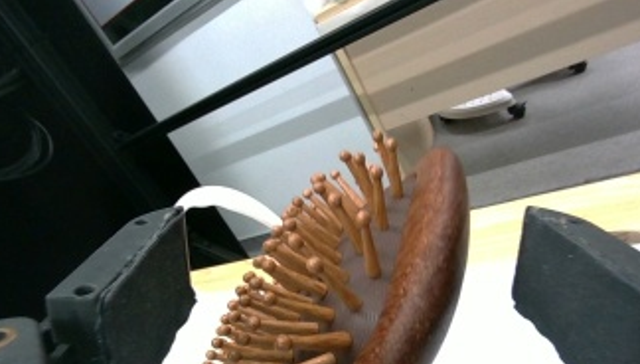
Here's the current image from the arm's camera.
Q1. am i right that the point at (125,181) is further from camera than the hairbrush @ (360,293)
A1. Yes

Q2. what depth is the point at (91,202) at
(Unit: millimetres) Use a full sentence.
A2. The range from the camera to the point at (91,202) is 1396 mm.

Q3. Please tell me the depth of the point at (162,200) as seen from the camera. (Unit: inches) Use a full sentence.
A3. Measured from the camera, the point at (162,200) is 57.3 in away.

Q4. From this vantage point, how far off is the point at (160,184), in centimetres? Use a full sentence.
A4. The z-distance from the camera to the point at (160,184) is 145.7 cm.

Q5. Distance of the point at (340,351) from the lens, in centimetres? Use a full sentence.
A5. The distance between the lens and the point at (340,351) is 8.4 cm.

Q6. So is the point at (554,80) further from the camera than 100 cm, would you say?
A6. Yes

